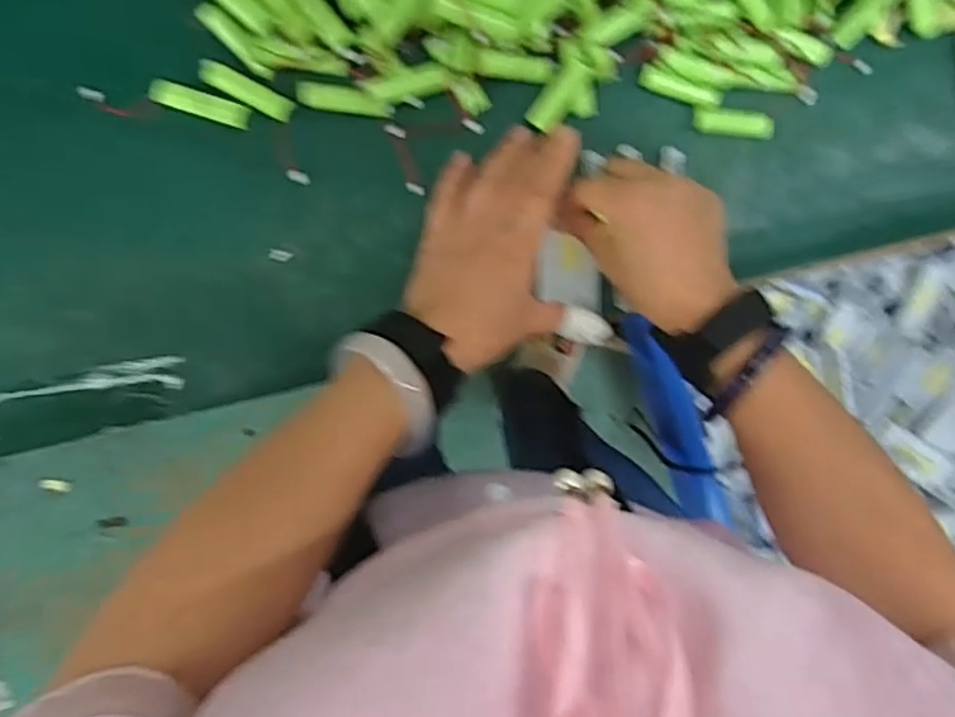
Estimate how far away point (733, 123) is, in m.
0.465
